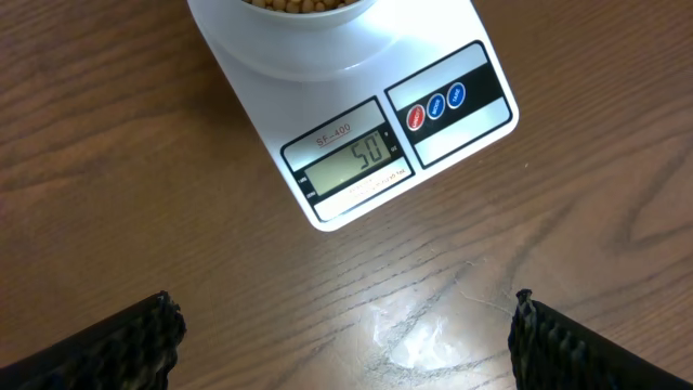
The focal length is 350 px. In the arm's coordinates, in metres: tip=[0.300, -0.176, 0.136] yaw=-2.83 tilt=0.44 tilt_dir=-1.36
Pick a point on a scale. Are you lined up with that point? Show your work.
Scale: pixel (376, 98)
Spot straight below the gripper: (337, 240)
Offset right in the picture ≈ 0.023 m
Offset up in the picture ≈ 0.090 m
Picture right, in the arm's axes = (cos(yaw), sin(yaw)) = (cos(-2.83), sin(-2.83)) = (-0.952, -0.307)
Picture up, in the arm's axes = (-sin(yaw), cos(yaw)) = (0.307, -0.952)
Move = offset right × picture right + offset up × picture up = 0.023 × (-0.952, -0.307) + 0.090 × (0.307, -0.952) = (0.006, -0.093) m
Target = tip + move = (0.300, -0.176) + (0.006, -0.093) = (0.306, -0.269) m
Length of the move = √(0.006² + (-0.093)²) = 0.093 m
Lined up (within 0.02 m)? 0.093 ≥ 0.02, so no
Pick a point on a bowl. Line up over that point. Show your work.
Bowl: pixel (318, 21)
Spot straight below the gripper: (337, 240)
Offset right in the picture ≈ -0.011 m
Offset up in the picture ≈ 0.116 m
Picture right, in the arm's axes = (cos(yaw), sin(yaw)) = (cos(-2.83), sin(-2.83)) = (-0.952, -0.307)
Picture up, in the arm's axes = (-sin(yaw), cos(yaw)) = (0.307, -0.952)
Move = offset right × picture right + offset up × picture up = -0.011 × (-0.952, -0.307) + 0.116 × (0.307, -0.952) = (0.046, -0.107) m
Target = tip + move = (0.300, -0.176) + (0.046, -0.107) = (0.346, -0.283) m
Length of the move = √(0.046² + (-0.107)²) = 0.116 m
Lined up already (within 0.02 m)? 0.116 ≥ 0.02, so no
